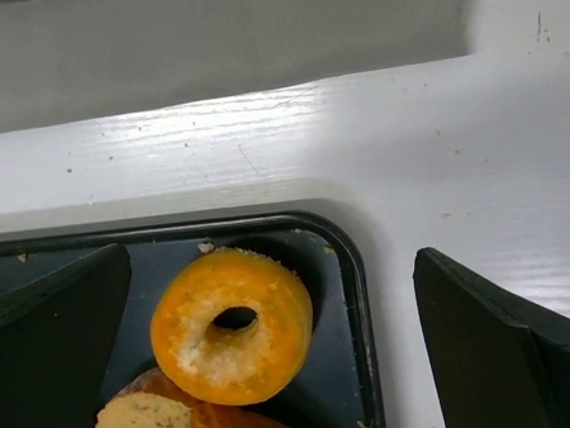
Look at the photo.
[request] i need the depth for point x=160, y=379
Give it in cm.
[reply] About 31.6 cm.
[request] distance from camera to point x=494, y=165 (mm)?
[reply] Somewhere near 247 mm.
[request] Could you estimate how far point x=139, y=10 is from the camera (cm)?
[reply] Its depth is about 25.6 cm.
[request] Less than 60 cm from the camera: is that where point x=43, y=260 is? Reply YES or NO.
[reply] YES
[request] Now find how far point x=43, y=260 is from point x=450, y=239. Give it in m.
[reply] Close to 0.253 m.
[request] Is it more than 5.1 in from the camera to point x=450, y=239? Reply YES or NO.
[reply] YES
